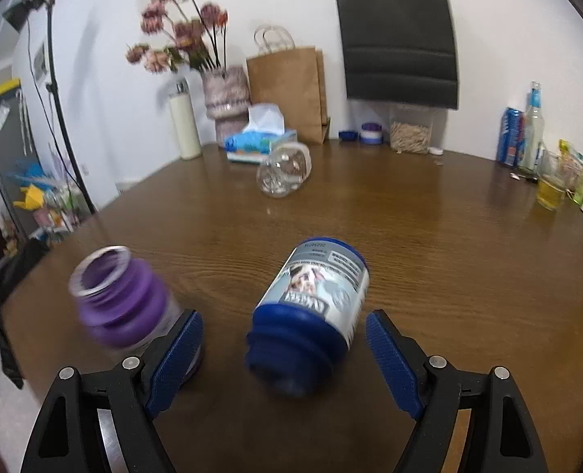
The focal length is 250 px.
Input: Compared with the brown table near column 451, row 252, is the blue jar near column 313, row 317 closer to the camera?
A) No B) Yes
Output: B
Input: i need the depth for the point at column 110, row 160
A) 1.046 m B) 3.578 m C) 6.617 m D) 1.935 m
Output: A
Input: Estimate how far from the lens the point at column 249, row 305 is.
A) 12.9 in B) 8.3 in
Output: B
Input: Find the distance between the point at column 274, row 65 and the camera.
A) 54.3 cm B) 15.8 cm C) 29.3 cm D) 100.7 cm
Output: A
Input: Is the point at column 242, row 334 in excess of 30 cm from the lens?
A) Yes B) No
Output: B
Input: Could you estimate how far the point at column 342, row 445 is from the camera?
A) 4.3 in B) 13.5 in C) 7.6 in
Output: A
